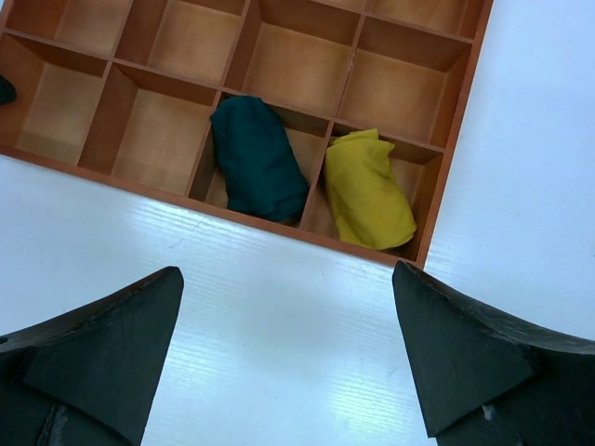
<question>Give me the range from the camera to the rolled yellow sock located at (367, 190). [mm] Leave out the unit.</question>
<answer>250</answer>
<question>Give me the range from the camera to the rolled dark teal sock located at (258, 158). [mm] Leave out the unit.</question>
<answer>252</answer>
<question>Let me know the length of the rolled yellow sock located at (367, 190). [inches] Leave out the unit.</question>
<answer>3.3</answer>
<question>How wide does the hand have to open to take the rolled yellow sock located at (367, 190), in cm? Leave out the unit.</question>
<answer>5.0</answer>
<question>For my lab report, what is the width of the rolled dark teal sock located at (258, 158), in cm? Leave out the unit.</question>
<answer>5.3</answer>
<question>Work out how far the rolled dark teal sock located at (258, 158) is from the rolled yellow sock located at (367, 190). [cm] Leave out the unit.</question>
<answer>7.7</answer>
